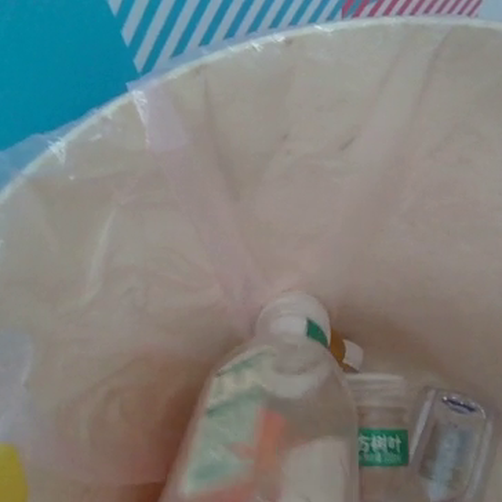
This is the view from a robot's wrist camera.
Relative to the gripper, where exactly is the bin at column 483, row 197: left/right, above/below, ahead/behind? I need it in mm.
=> Right: 83 mm / up: 5 mm / forward: 131 mm.
